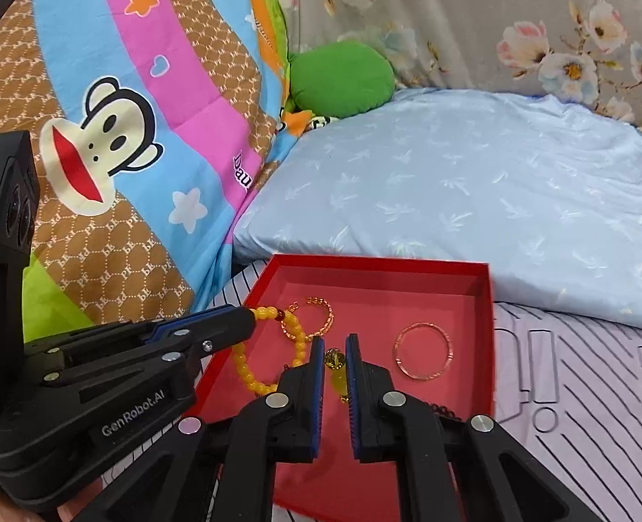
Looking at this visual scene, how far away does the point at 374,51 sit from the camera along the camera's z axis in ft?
2.465

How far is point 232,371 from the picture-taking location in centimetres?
26.5

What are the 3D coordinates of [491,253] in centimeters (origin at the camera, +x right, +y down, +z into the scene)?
(18.1, -1.0, 26.5)

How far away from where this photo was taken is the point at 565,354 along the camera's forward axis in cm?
18.4

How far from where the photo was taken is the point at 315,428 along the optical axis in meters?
0.069

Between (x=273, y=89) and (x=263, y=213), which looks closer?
(x=263, y=213)

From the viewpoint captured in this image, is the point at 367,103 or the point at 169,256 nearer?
the point at 169,256

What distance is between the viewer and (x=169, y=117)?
0.366 meters

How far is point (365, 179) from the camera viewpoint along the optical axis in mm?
435

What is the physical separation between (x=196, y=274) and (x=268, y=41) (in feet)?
1.981

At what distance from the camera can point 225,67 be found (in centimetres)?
43.4

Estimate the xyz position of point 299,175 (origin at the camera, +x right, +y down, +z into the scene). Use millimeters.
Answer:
(-40, -158, 508)

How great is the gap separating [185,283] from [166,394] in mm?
317

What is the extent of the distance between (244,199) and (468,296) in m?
0.375

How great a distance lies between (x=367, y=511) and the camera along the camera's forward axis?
0.492 feet

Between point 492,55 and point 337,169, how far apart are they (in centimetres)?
70.0

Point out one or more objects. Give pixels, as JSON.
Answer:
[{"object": "amber pendant", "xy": [336, 371]}]

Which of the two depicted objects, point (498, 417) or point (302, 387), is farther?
point (498, 417)
